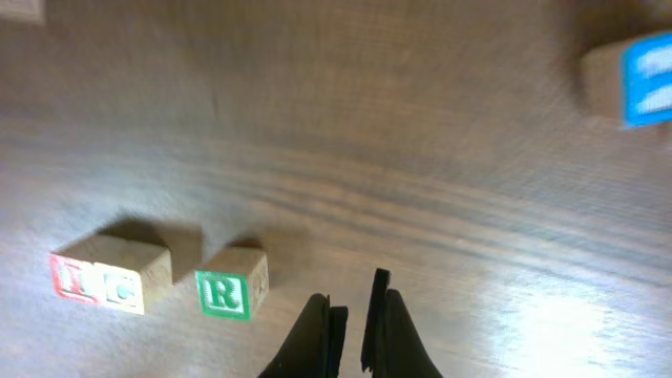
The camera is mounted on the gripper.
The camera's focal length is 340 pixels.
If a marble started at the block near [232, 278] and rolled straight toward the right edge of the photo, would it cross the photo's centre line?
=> Yes.
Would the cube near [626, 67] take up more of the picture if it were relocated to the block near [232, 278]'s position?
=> No.
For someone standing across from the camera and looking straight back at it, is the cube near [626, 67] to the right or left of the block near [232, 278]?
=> Left.
